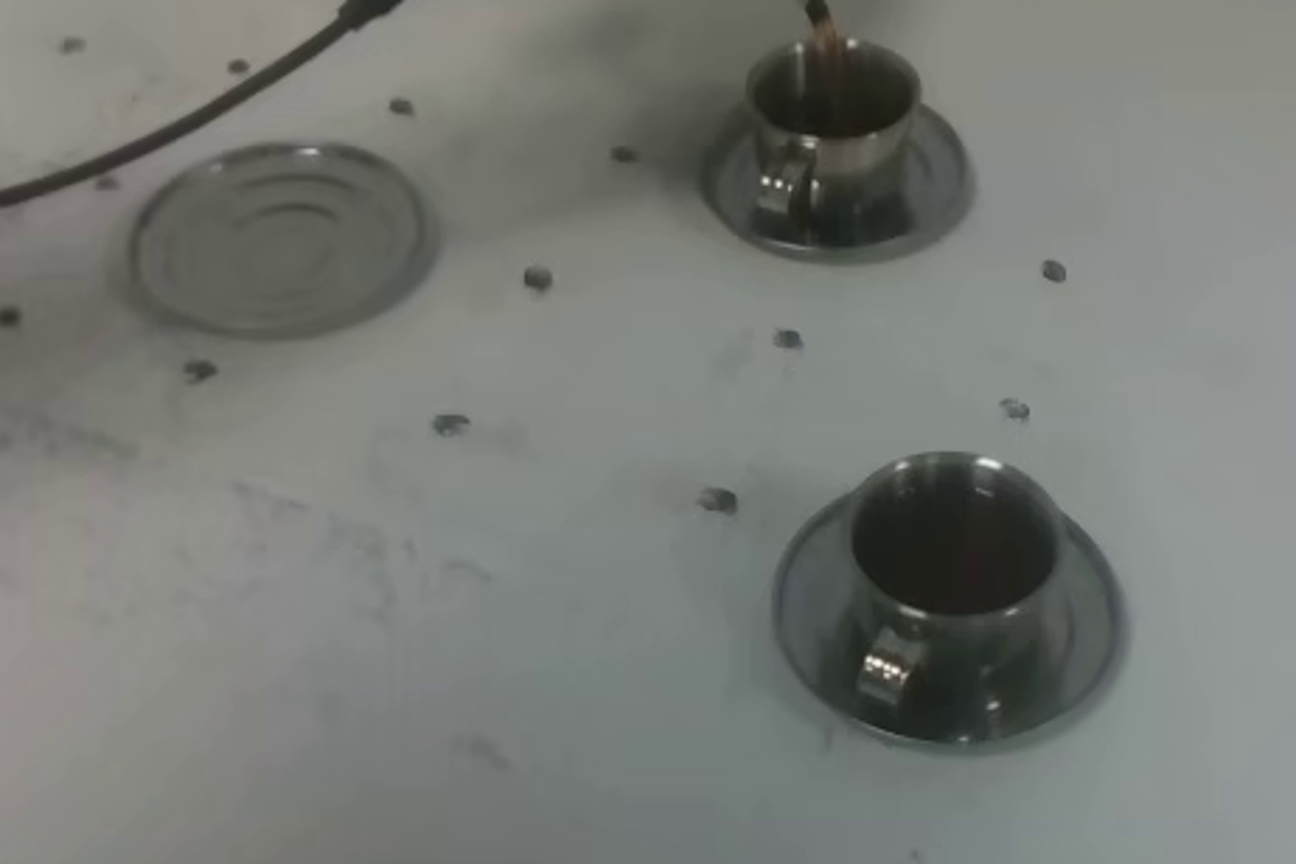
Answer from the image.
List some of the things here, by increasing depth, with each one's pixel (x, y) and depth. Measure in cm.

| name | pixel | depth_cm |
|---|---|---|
| stainless steel cup | [957, 559] | 44.2 |
| metal saucer | [820, 640] | 45.0 |
| stainless steel cup | [831, 144] | 54.5 |
| metal saucer | [298, 239] | 56.7 |
| metal saucer | [935, 194] | 58.6 |

